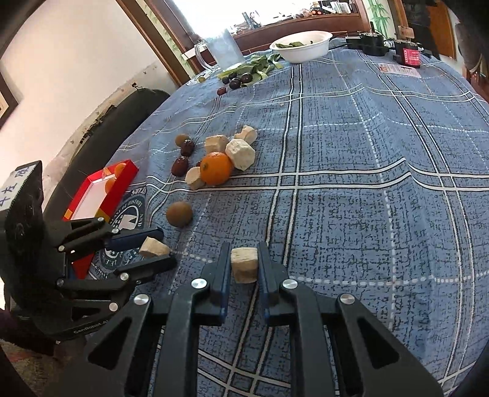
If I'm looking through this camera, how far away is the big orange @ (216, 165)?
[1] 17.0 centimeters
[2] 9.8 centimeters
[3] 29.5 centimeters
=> [1]
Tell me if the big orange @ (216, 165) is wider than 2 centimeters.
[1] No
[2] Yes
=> [2]
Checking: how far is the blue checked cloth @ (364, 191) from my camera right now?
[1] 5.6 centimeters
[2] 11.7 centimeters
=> [2]
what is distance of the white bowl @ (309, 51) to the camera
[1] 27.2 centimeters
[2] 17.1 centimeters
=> [1]
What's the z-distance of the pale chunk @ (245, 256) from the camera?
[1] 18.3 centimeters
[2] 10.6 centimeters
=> [2]
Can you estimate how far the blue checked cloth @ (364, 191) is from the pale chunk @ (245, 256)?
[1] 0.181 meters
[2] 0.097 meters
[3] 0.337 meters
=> [2]
